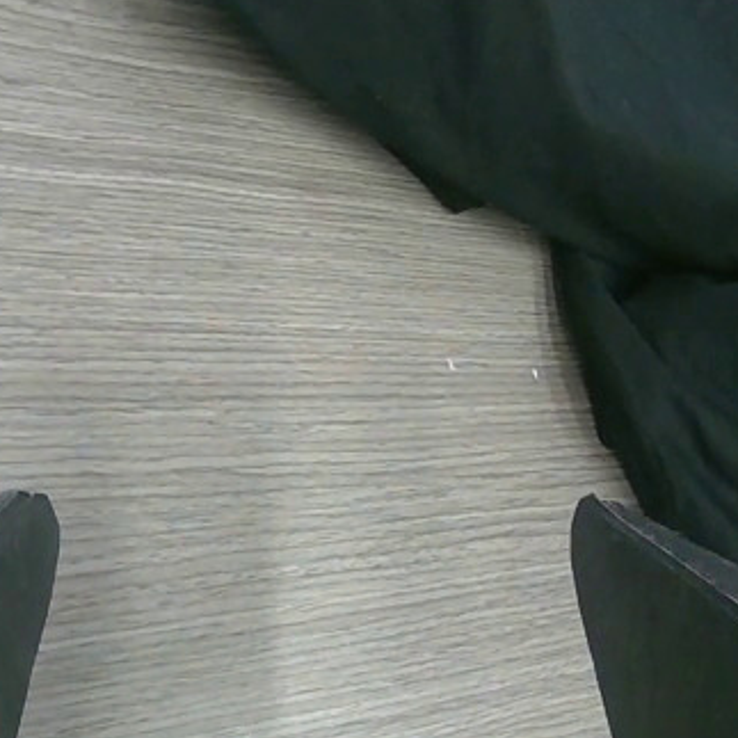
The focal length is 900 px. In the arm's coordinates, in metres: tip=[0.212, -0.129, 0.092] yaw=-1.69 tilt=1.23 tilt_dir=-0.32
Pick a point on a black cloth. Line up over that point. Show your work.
Black cloth: pixel (608, 51)
Spot straight below the gripper: (153, 574)
Error right in the image ≈ 0.113 m
Error up in the image ≈ 0.153 m
Image right, in the arm's axes = (cos(yaw), sin(yaw)) = (cos(-1.69), sin(-1.69)) = (-0.119, -0.993)
Image up, in the arm's axes = (-sin(yaw), cos(yaw)) = (0.993, -0.119)
Move = error right × image right + error up × image up = 0.113 × (-0.119, -0.993) + 0.153 × (0.993, -0.119) = (0.138, -0.130) m
New position = tip + move = (0.212, -0.129) + (0.138, -0.130) = (0.350, -0.259) m
Length of the move = √(0.138² + (-0.130)²) = 0.190 m
Lined up already (within 0.02 m)? 0.190 ≥ 0.02, so no
